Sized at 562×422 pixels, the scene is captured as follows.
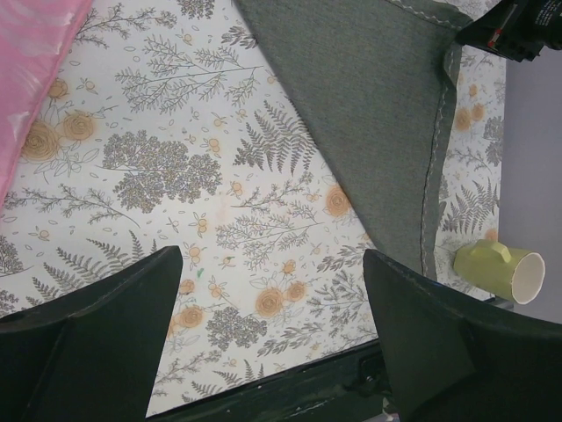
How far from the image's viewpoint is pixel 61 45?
0.32 meters

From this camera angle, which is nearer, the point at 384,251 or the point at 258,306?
the point at 258,306

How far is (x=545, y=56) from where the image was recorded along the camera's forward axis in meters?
0.59

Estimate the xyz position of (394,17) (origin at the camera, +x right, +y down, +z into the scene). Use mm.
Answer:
(175, -285, 493)

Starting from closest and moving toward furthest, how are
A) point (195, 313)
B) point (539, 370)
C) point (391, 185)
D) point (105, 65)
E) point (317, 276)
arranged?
1. point (539, 370)
2. point (105, 65)
3. point (195, 313)
4. point (317, 276)
5. point (391, 185)

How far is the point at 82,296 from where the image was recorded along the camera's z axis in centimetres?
9.0

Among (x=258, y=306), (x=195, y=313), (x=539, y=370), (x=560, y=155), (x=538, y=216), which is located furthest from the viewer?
(x=538, y=216)

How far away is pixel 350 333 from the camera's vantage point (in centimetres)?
53.7

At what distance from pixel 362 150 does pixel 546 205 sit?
1.294 ft

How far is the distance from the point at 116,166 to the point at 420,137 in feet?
1.46

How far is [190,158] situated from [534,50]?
0.46m

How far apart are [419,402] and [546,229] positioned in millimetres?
705

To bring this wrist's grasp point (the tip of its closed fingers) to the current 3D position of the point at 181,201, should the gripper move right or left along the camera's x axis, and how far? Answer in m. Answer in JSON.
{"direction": "left", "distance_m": 0.107}

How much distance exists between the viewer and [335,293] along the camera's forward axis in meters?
0.51

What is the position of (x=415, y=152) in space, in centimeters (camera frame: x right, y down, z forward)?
(22.5, -9.8, 54.4)

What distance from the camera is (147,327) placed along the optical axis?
0.11m

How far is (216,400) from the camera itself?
45.6cm

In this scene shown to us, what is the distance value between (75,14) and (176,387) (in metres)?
0.42

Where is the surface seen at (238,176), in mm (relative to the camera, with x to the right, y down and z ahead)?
(-44, -47, 427)

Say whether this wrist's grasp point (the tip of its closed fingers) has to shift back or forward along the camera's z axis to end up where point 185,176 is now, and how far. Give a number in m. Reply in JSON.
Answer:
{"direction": "forward", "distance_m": 0.250}

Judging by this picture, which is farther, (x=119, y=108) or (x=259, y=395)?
(x=259, y=395)

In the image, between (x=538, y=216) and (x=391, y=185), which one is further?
(x=538, y=216)

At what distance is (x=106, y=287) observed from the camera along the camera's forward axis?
97 millimetres

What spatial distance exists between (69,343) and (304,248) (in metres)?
0.42

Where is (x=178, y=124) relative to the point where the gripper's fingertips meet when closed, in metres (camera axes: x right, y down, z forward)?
(-0.107, -0.120, 0.240)

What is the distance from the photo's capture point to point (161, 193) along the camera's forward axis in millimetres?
391

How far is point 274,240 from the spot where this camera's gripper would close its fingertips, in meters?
0.31
